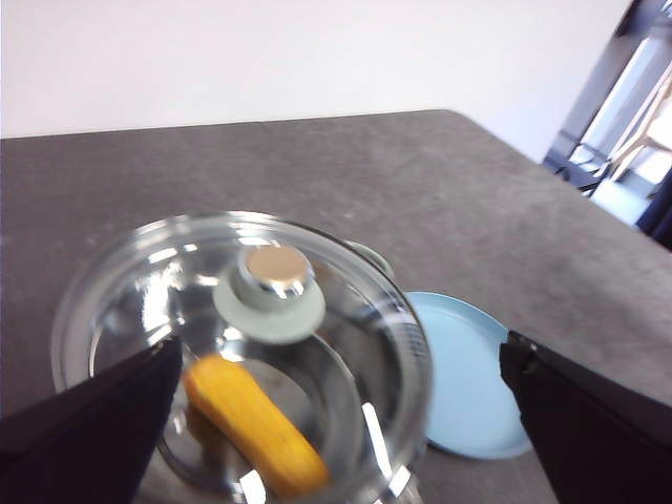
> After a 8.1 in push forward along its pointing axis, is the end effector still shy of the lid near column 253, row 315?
Nope
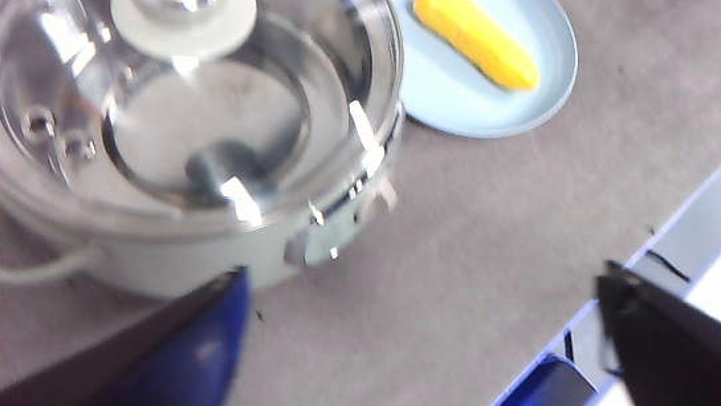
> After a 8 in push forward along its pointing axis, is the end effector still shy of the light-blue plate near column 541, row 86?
Yep
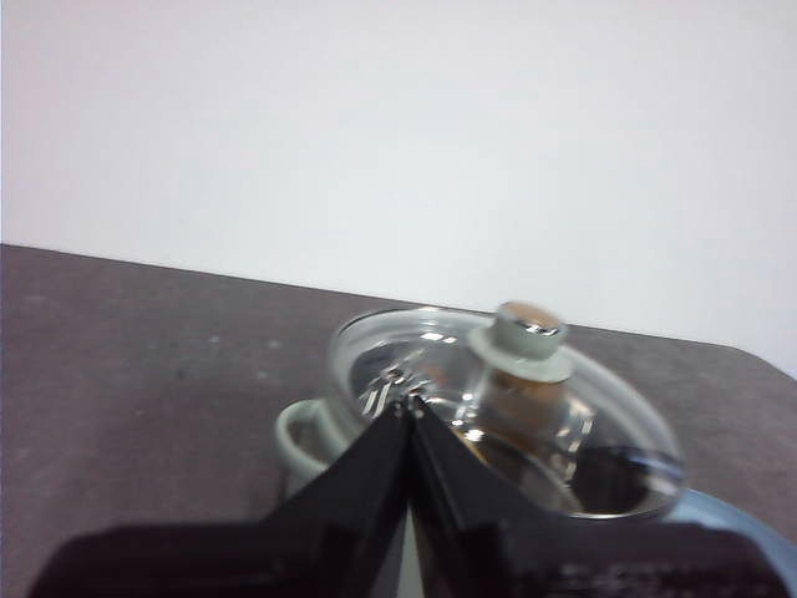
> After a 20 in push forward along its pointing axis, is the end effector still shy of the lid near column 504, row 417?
Nope
